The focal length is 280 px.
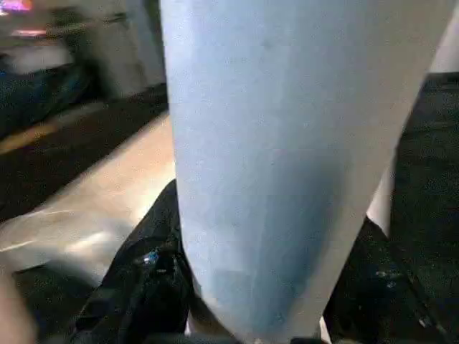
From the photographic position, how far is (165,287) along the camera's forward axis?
6.7 centimetres

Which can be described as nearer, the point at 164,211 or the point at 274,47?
the point at 274,47

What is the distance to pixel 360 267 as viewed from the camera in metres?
0.068

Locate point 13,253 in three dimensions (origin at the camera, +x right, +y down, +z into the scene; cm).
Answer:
(-22.1, 8.0, 28.4)

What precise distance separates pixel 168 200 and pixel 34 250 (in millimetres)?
277

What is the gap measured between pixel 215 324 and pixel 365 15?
0.077 metres

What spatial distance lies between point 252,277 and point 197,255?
0.014 meters

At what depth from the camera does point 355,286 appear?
2.68 inches

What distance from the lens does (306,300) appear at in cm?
6.9

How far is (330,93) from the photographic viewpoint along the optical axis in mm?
41

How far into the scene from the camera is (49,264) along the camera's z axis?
27.2 centimetres

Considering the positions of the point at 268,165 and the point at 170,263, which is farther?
the point at 170,263

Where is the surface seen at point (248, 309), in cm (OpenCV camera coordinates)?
(0.4, 3.3, 6.9)

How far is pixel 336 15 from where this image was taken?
3.6cm

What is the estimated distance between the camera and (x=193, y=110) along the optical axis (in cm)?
4.7

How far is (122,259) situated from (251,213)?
34 mm

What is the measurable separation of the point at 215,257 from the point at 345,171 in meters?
0.033

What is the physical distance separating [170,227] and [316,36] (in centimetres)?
5.5

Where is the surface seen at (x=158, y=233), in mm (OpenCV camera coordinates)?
(-18, 15, 71)

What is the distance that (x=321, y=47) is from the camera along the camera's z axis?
0.038 meters

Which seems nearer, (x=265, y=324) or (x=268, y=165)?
(x=268, y=165)
